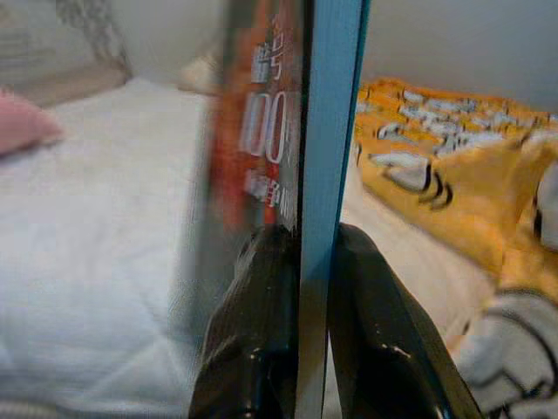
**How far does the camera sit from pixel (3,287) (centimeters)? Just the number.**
34.8

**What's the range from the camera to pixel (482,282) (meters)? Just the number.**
0.341

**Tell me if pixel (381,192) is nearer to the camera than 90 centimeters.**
yes

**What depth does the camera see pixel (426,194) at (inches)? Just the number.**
16.9

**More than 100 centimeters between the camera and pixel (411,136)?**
no

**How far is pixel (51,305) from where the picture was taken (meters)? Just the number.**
0.338

